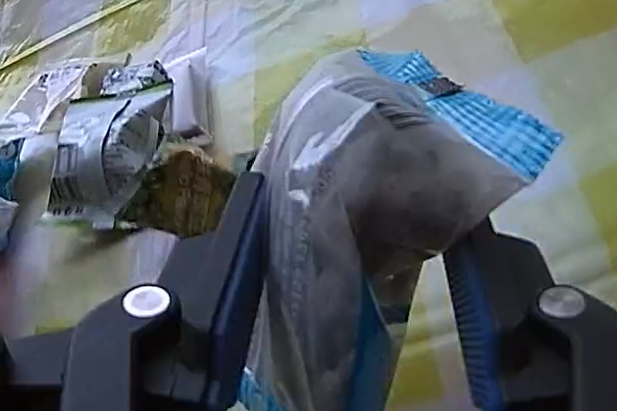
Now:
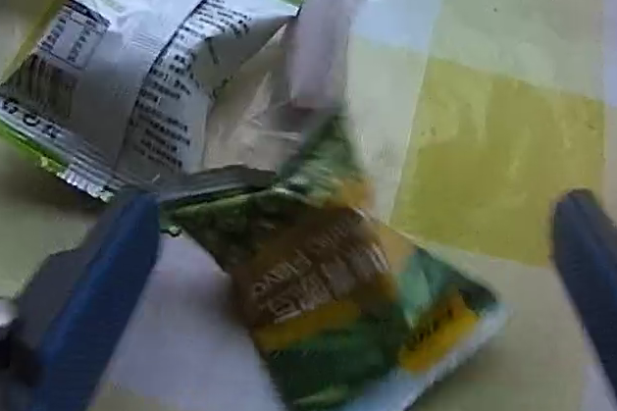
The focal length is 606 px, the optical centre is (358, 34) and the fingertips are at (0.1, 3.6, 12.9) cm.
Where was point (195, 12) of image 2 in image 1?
[115, 118]
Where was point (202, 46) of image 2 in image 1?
[124, 129]
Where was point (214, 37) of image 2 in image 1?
[128, 123]
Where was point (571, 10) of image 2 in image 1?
out of view
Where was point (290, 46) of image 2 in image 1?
[172, 107]
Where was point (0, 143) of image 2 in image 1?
[66, 241]
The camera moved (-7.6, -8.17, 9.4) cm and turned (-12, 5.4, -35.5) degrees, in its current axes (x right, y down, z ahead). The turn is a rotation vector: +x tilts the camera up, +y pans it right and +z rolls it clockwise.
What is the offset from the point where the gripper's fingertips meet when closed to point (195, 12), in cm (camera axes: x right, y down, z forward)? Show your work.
Same point in image 1: (115, 118)
Lens distortion: significant, but it mostly cancels in the depth
Without the rotation = (115, 118) rotated by (12, -5.4, 35.5) degrees = (79, -186)
Parallax in y = -186 - 12 = -198 px
Pixels from centre = -186 - 34 = -220 px
Depth = (focal length * move down - pixels from centre * move ahead) / parallax = (606 * (-8.17) - (-220) * 9.4) / (-198) = (-4951.02 - (-2068)) / (-198) = -2883.02 / (-198) = 14.6 cm
Right of the camera = (x - centre x) * depth / focal length = (195 - 358) * 14.6 / 606 = -3.9 cm
Down from the camera = (y - centre y) * depth / focal length = (12 - 34) * 14.6 / 606 = -0.5 cm
Offset = (right, down, depth) - fingertips = (-3.9, -0.5, 14.6) - (0.1, 3.6, 12.9) = (-4.0, -4.1, 1.7) cm
Between the fingers? no
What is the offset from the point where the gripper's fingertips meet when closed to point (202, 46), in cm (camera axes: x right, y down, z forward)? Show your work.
Same point in image 1: (124, 129)
Lens distortion: significant, but it mostly cancels in the depth
Without the rotation = (124, 129) rotated by (12, -5.4, 35.5) degrees = (82, -170)
Parallax in y = -170 - 46 = -216 px
Pixels from centre = -170 - 34 = -204 px
Depth = (focal length * move down - pixels from centre * move ahead) / parallax = (606 * (-8.17) - (-204) * 9.4) / (-216) = (-4951.02 - (-1917.6)) / (-216) = -3033.42 / (-216) = 14.0 cm
Right of the camera = (x - centre x) * depth / focal length = (202 - 358) * 14.0 / 606 = -3.6 cm
Down from the camera = (y - centre y) * depth / focal length = (46 - 34) * 14.0 / 606 = 0.3 cm
Offset = (right, down, depth) - fingertips = (-3.6, 0.3, 14.0) - (0.1, 3.6, 12.9) = (-3.7, -3.3, 1.1) cm
Between the fingers? no
